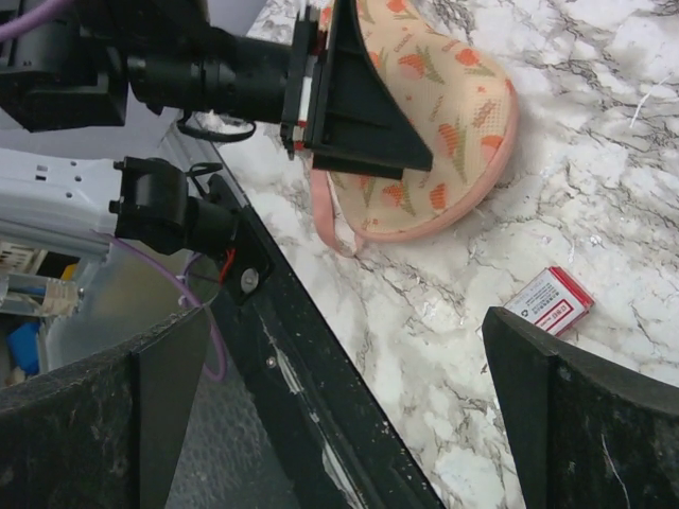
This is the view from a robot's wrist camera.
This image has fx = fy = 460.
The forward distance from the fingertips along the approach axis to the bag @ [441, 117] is 0.23 m.
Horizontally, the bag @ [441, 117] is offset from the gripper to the right.
